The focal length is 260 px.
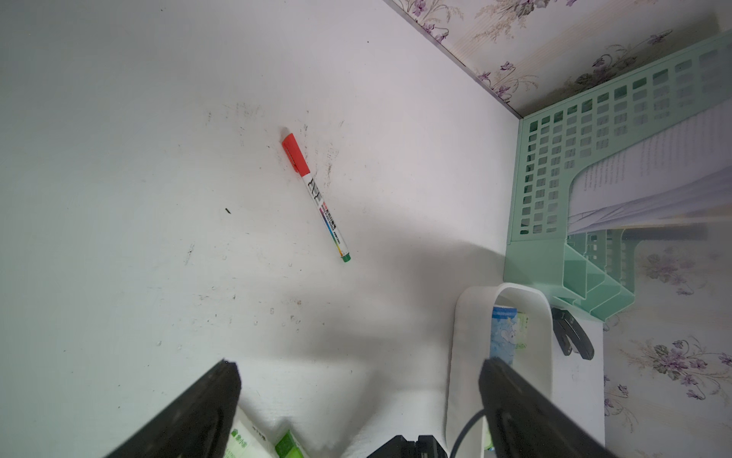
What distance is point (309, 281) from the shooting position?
275 mm

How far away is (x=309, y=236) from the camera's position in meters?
0.279

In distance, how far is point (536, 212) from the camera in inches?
17.61

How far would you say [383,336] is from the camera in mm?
316

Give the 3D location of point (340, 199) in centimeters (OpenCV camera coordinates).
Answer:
(-2.5, -2.9, 30.3)

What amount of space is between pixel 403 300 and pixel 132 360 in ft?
0.890

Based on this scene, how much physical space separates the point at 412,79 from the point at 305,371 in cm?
38.8

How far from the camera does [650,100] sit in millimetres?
369

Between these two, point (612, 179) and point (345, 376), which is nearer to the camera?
point (345, 376)

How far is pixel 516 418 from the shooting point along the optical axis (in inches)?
3.00

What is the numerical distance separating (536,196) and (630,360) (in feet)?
1.895

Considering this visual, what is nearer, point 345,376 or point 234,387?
point 234,387

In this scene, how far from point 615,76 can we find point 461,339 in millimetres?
525

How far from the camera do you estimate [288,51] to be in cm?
28.7

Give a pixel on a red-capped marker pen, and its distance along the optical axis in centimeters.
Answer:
(315, 195), 27.9 centimeters

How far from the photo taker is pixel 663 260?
660 millimetres

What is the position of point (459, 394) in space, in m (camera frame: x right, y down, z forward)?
(0.129, 0.207, 0.336)

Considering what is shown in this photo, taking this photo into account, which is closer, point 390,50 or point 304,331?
point 304,331
